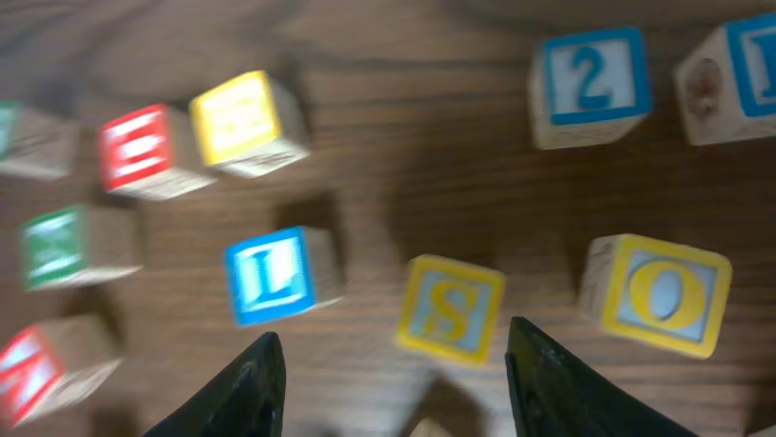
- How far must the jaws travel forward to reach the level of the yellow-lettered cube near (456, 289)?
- 3.5 centimetres
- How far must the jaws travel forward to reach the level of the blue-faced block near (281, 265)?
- 5.0 centimetres
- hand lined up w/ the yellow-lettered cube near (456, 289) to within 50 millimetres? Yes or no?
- yes
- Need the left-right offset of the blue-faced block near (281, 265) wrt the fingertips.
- left by 3.7 centimetres
